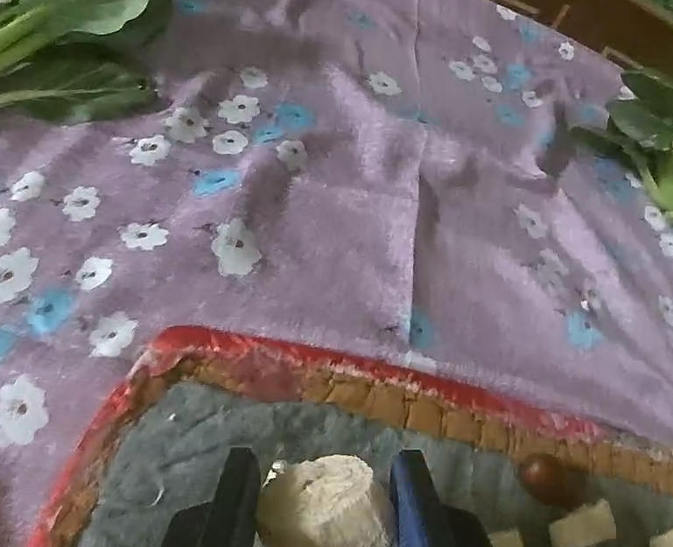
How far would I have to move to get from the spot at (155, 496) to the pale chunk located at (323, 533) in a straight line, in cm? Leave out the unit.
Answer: 8
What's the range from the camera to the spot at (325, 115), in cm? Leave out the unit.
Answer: 31
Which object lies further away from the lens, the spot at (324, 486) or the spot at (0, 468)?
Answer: spot at (0, 468)
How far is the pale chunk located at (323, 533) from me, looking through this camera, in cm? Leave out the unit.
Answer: 10
